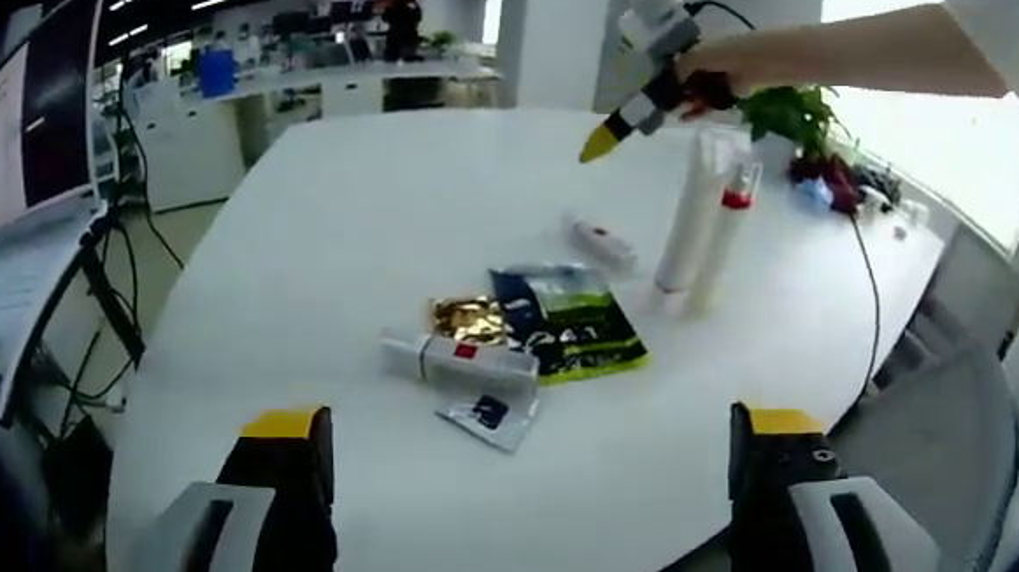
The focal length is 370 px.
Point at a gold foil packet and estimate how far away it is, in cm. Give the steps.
Pixel: (474, 320)
Edge pixels: (432, 320), (502, 320)
Size in the image = 502 − 432 = 70 px
Physical size ≈ 6.3 cm
Distance = focal length × physical size ÷ size in the image = 370 × 6.3 ÷ 70 = 33.3 cm
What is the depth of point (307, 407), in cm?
22.3
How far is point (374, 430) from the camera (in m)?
0.221
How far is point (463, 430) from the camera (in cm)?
23.2
